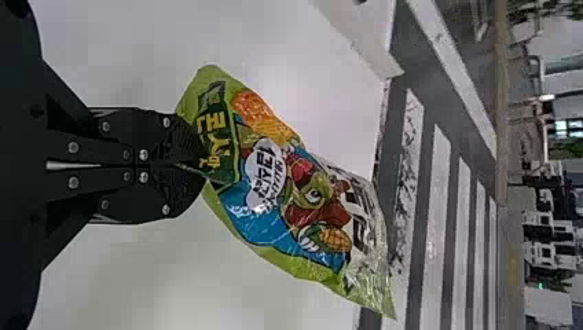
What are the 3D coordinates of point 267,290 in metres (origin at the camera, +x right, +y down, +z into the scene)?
(-0.038, 0.167, 0.392)

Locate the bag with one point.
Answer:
(296,200)

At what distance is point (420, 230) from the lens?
8.916 feet

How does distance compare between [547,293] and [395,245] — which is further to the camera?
[547,293]

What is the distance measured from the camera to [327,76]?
0.52 m

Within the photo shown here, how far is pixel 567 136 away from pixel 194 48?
1508.3 cm

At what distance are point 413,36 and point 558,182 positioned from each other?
260.77 inches

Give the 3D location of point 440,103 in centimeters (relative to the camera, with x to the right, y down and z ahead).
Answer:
(162.1, -67.3, 333.5)

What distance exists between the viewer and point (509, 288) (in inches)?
219.72

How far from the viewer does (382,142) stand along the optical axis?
2.26 metres

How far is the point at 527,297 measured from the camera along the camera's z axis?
21.248 feet

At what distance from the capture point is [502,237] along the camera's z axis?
5.57 m

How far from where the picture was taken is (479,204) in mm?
4433

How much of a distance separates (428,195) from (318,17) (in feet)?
9.04

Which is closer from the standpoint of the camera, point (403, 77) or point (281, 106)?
point (281, 106)

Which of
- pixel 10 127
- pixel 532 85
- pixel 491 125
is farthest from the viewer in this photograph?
pixel 532 85

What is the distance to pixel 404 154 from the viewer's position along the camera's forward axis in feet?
8.36

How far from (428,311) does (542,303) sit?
568.6 centimetres
